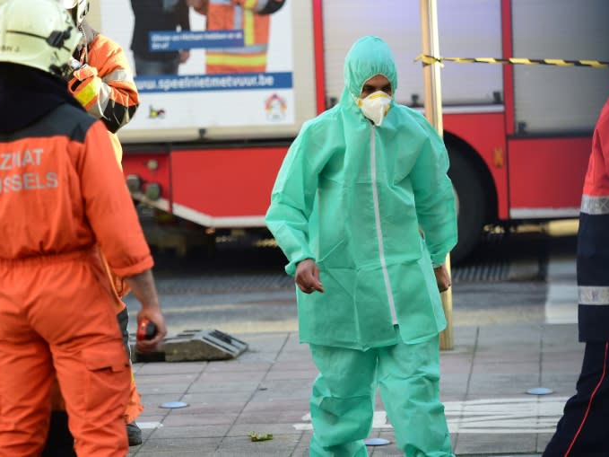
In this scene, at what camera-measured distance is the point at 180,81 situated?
22499 millimetres

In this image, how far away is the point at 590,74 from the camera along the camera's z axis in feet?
73.6

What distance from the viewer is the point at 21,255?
7894 mm

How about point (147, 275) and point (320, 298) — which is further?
point (320, 298)

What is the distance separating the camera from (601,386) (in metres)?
9.26

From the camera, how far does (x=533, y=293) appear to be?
791 inches

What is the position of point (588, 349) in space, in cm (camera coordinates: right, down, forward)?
(94, 40, 938)

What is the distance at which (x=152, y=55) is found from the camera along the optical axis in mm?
22421

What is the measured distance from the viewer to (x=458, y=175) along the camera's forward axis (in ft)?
73.9

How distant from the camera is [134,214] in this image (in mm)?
7996

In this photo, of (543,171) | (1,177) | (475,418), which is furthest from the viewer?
(543,171)

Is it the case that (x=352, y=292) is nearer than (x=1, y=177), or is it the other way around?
(x=1, y=177)

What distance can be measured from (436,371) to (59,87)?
2.31 meters

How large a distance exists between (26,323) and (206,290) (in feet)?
46.6

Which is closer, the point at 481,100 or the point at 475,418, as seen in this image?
the point at 475,418

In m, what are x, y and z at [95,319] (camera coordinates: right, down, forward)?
(-0.58, 0.25, 7.93)

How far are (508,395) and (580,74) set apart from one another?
30.5ft

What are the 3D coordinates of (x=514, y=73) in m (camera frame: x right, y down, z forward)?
(1.64, -1.21, 22.19)

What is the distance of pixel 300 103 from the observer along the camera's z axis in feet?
73.8

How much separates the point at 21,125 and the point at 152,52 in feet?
47.7

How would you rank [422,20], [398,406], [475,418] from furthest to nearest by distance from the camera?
1. [422,20]
2. [475,418]
3. [398,406]

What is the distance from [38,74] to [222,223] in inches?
582

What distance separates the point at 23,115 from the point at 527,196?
14.6 meters
